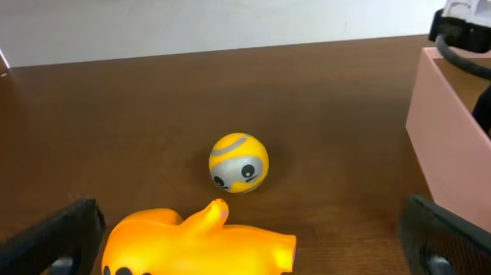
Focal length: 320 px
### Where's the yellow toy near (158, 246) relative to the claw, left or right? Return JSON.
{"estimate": "left"}

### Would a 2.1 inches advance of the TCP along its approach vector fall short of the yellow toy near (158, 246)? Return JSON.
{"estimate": true}

